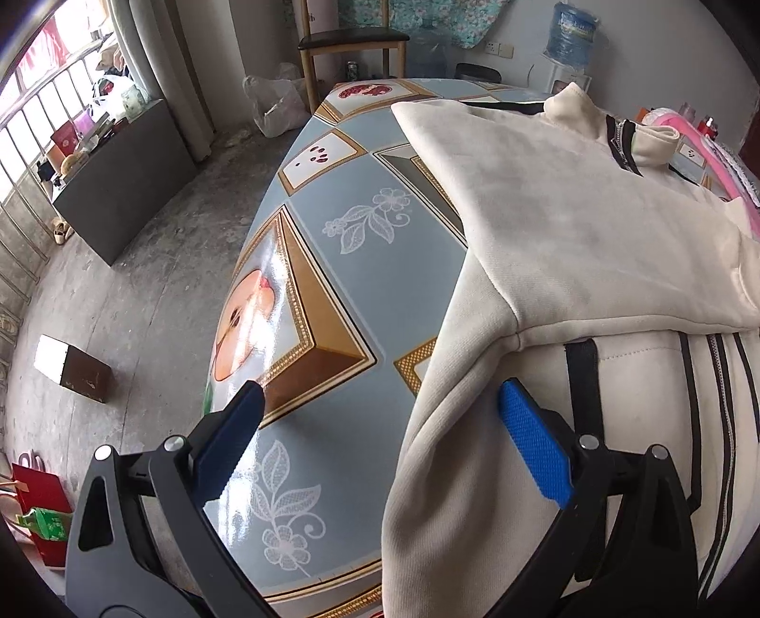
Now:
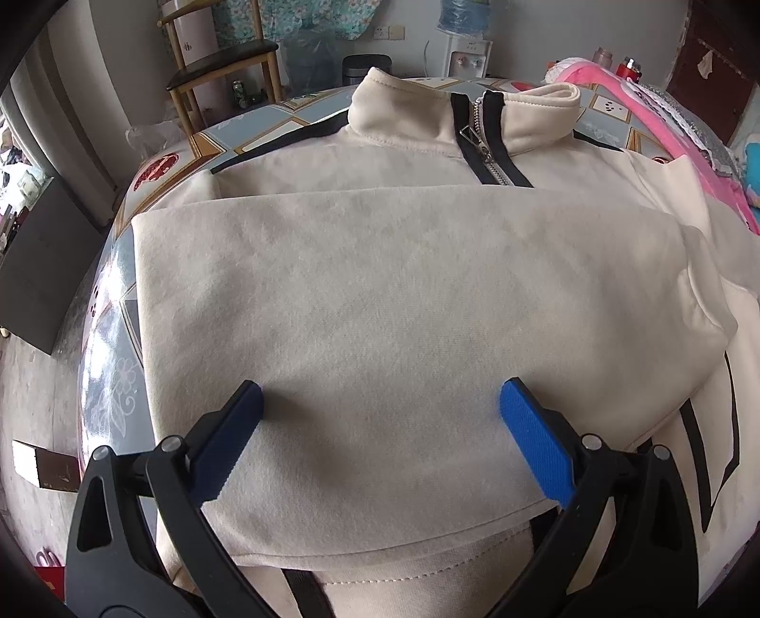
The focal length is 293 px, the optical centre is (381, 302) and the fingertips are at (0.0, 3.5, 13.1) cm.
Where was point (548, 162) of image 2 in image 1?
[655, 177]
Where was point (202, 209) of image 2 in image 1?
[473, 118]
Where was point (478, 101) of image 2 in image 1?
[620, 124]
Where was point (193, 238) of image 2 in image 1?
[471, 131]
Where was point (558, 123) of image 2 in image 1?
[664, 152]
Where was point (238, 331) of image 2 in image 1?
[522, 188]
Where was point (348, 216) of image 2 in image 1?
[567, 161]
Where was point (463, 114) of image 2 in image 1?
[611, 130]
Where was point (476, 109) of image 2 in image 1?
[618, 129]
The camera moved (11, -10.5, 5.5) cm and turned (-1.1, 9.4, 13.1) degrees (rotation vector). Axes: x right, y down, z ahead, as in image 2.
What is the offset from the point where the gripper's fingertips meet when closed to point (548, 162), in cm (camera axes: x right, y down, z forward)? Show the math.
Same point in image 1: (655, 177)
Lens distortion: too large to triangulate
Estimated depth ≈ 20.2 cm
Right of the camera ≈ 14.5 cm
Down from the camera ≈ -12.1 cm
Offset = (right, down, depth) − fingertips = (14.5, -12.1, 20.2) − (0.0, 3.5, 13.1) = (14.5, -15.6, 7.1) cm
Between the fingers? no
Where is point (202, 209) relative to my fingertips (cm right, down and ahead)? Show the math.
Same point in image 1: (473, 118)
Lens distortion: too large to triangulate
Estimated depth ≈ 14.3 cm
Right of the camera ≈ -10.6 cm
Down from the camera ≈ -5.5 cm
Offset = (right, down, depth) − fingertips = (-10.6, -5.5, 14.3) − (0.0, 3.5, 13.1) = (-10.6, -9.0, 1.2) cm
Between the fingers? no
